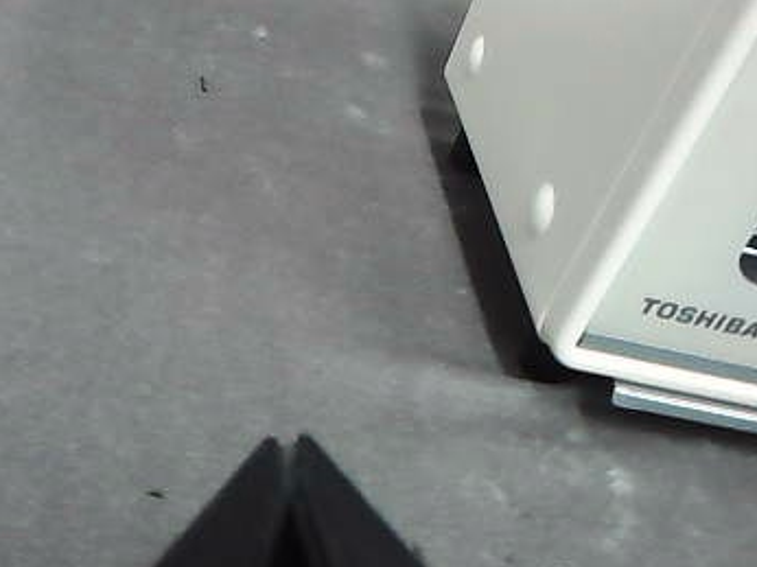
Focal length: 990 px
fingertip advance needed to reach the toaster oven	15.5 cm
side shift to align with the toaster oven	right by 10.9 cm
